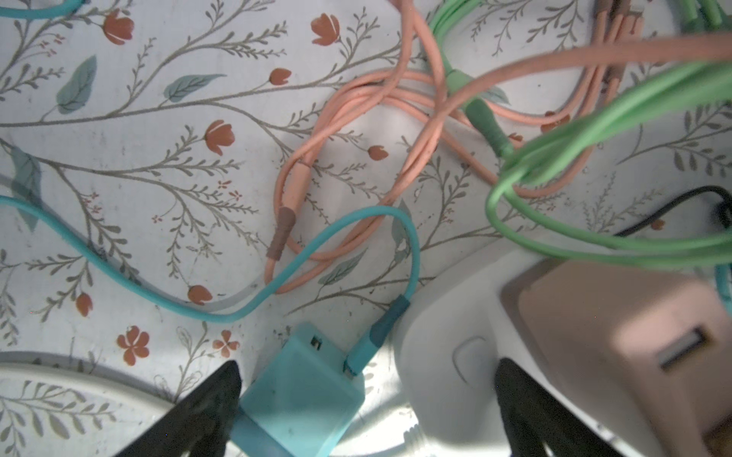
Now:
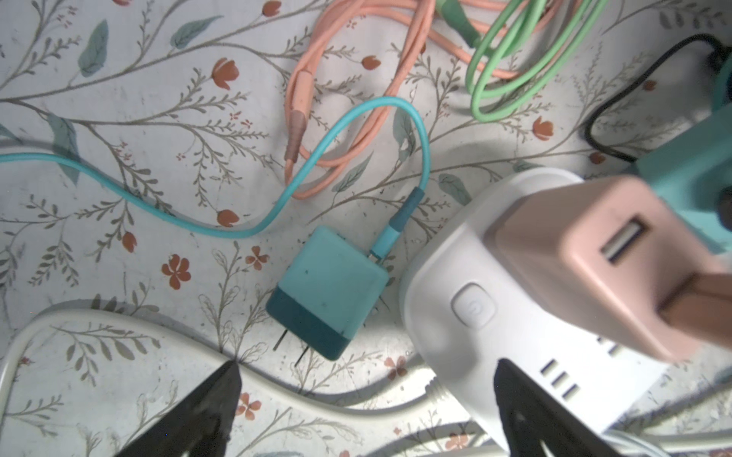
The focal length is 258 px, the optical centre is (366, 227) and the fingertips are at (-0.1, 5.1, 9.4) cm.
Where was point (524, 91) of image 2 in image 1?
[532, 210]
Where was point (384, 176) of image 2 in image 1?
[376, 275]
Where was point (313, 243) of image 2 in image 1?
[285, 357]
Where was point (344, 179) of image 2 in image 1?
[333, 272]
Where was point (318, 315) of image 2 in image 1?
[283, 443]
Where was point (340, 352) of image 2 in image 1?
out of view
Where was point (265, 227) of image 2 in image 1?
[239, 318]
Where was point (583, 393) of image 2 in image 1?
out of view
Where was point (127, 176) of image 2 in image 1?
[93, 230]
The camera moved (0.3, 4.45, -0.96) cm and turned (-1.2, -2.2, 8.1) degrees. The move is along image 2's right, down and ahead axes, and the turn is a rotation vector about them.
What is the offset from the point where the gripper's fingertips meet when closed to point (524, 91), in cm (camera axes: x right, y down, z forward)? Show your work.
Match in image 1: (532, 210)
Lens distortion: small, but non-square pixels can throw off triangulation
Depth by eye ≈ 13.6 cm
Right of the camera ≈ 8.4 cm
Down from the camera ≈ -6.7 cm
From the fingertips = (right, down, depth) - fingertips = (8.4, -6.7, 13.6) - (-0.1, 5.1, 9.4) = (8.5, -11.8, 4.2) cm
Is that point where the fingertips would close? no
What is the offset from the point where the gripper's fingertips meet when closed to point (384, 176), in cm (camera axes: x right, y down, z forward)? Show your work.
Match in image 1: (376, 275)
Lens distortion: small
Without the rotation = (376, 275) rotated by (1.2, 2.2, -8.1) degrees = (392, 267)
Shift in y = 267 - 176 = 91 px
Pixels from centre = 267 - 227 = 40 px
Depth = (focal length · move down - pixels from centre · move ahead) / shift = (258 · 4.45 - 40 · (-0.96)) / 91 = (1148.1 - (-38.4)) / 91 = 1186.5 / 91 = 13.0 cm
Right of the camera ≈ 0.9 cm
Down from the camera ≈ -2.4 cm
From the fingertips = (right, down, depth) - fingertips = (0.9, -2.4, 13.0) - (-0.1, 5.1, 9.4) = (1.0, -7.5, 3.6) cm
Is that point where the fingertips would close? no
